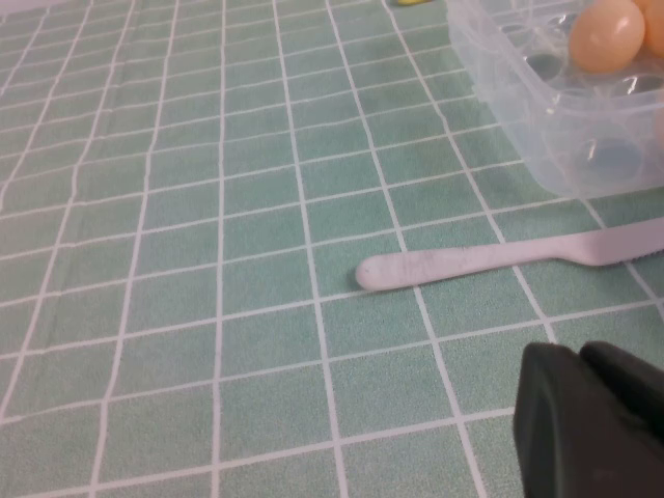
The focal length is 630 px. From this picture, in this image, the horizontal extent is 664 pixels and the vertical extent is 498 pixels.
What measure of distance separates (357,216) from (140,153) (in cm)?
15.8

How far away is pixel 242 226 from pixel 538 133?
0.152 metres

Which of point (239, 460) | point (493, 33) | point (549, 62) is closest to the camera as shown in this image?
point (239, 460)

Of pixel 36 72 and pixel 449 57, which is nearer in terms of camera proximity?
pixel 449 57

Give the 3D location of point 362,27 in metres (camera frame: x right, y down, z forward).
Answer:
(0.021, -0.172, 0.478)

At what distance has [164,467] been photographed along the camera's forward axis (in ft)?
0.750

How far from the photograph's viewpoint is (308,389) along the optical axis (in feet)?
0.798

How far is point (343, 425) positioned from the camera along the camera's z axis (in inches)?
9.05

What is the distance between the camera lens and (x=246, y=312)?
278 millimetres

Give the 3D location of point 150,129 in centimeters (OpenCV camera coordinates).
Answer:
(-11.9, -8.2, 41.4)

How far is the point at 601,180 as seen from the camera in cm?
30.3

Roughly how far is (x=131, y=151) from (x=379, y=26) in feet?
0.684

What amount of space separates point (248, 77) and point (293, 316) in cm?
23.5

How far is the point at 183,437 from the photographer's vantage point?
237mm

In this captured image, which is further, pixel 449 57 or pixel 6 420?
pixel 449 57

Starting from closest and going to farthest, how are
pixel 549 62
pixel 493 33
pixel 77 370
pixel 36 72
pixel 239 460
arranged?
1. pixel 239 460
2. pixel 77 370
3. pixel 493 33
4. pixel 549 62
5. pixel 36 72

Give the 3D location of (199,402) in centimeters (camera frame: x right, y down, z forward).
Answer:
(-5.2, 5.7, 24.7)

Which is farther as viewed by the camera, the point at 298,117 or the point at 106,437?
the point at 298,117

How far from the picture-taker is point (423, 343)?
0.251 meters

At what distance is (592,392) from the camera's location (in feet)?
0.304

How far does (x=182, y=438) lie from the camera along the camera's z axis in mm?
236

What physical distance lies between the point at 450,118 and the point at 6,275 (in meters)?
0.255

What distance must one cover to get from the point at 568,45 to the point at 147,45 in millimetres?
321
